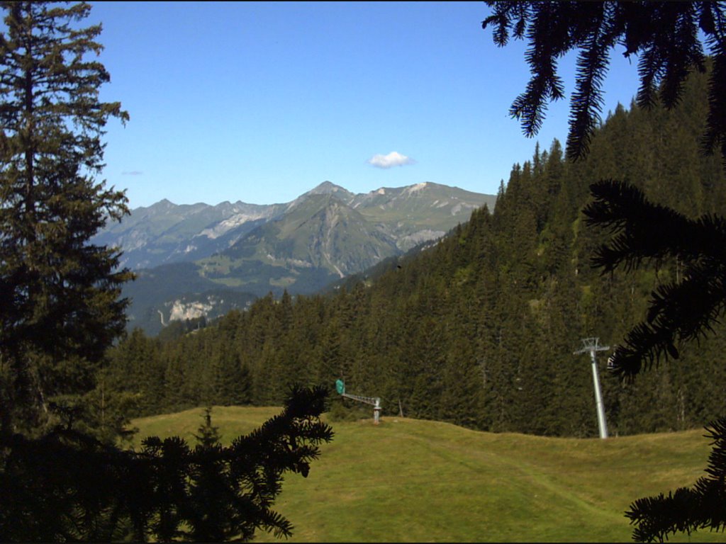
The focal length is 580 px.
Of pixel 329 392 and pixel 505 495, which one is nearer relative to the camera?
pixel 329 392

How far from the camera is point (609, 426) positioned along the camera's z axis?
62.2 metres

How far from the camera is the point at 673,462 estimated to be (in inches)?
952

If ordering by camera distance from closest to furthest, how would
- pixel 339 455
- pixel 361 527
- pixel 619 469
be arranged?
pixel 361 527 < pixel 619 469 < pixel 339 455

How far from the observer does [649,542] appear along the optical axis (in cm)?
169

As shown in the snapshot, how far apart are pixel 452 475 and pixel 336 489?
5.13 m

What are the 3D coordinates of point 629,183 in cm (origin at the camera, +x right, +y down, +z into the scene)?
(84, -28, 183)

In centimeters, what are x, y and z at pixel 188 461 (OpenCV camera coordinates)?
(-84, 91, 278)

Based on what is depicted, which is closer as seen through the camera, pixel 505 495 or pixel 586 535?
pixel 586 535

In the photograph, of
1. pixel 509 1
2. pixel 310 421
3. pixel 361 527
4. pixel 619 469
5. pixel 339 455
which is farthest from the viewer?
pixel 339 455

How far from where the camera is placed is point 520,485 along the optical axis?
23.6 meters

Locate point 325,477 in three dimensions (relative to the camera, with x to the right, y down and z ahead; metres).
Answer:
(-1.73, 9.59, 26.86)

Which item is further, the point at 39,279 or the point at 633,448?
the point at 633,448

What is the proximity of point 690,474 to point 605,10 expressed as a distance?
74.6ft

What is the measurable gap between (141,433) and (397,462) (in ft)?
65.5

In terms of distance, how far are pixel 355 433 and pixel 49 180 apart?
2294 cm

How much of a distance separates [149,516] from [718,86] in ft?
12.2

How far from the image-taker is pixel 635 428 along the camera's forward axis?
59281mm

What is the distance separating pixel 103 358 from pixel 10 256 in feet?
14.9

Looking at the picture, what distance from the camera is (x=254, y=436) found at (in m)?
2.81

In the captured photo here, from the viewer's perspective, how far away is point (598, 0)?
3.59 metres

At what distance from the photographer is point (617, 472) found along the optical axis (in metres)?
24.8

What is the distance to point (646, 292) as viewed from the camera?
244ft
